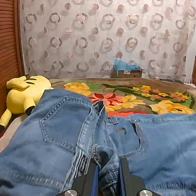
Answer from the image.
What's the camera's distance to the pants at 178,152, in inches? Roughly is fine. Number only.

10

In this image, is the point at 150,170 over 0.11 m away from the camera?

yes

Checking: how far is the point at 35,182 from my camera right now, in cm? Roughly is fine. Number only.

16

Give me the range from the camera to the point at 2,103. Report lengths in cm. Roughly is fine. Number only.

77

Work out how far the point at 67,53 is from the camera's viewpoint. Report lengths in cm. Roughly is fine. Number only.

181

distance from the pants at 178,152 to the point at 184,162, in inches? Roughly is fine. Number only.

1

